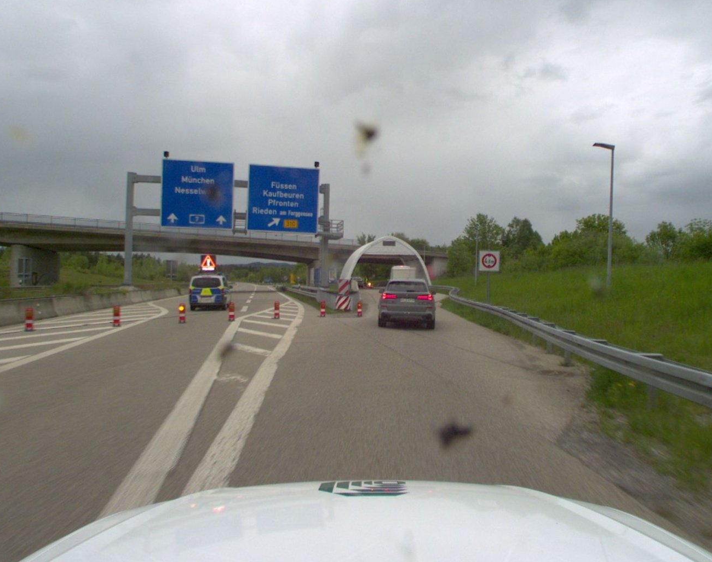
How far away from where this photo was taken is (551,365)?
10.7 m

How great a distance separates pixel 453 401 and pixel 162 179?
120 feet

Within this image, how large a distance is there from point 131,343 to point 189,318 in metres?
9.14

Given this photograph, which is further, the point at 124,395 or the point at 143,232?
the point at 143,232

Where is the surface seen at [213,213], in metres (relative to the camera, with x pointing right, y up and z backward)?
(-10.65, 5.00, -39.50)

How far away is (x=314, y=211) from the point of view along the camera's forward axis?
134 ft

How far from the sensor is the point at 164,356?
35.7ft

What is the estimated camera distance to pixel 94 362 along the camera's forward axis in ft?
33.6

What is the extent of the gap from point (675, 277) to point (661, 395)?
17897mm

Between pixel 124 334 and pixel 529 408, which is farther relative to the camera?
pixel 124 334

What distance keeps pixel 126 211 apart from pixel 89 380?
3460 cm

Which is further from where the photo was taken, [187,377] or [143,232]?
[143,232]

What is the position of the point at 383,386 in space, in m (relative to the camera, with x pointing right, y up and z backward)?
(0.40, -1.51, -7.75)

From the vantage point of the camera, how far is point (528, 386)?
7.97m

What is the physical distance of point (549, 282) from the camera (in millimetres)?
30497

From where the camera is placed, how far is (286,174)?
4044 cm

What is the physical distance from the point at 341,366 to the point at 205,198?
32649mm

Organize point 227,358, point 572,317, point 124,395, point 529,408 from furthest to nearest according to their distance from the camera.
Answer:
point 572,317 → point 227,358 → point 124,395 → point 529,408

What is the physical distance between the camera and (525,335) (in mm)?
16169

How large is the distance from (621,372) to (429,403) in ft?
8.20

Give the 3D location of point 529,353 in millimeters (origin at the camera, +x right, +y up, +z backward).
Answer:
(4017, -1656, -12319)

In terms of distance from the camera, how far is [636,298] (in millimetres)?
19033

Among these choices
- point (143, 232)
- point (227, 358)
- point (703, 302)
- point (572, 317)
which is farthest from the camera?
point (143, 232)
